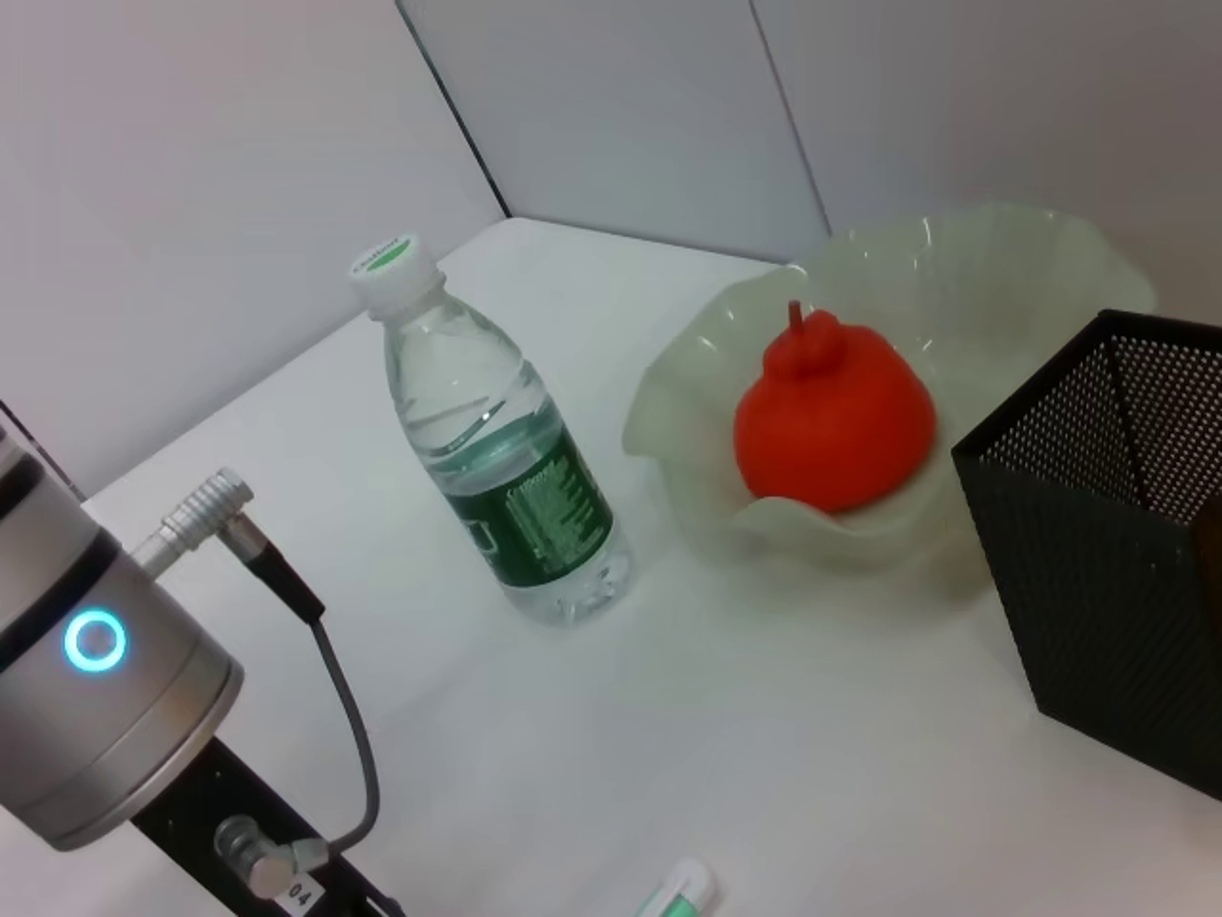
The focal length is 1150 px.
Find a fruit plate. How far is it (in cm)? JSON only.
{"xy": [978, 295], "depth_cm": 52.1}
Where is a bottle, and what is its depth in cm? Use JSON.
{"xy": [478, 411], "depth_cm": 44.5}
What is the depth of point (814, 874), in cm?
35.7
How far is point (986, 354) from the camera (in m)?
0.522
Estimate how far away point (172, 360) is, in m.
0.864
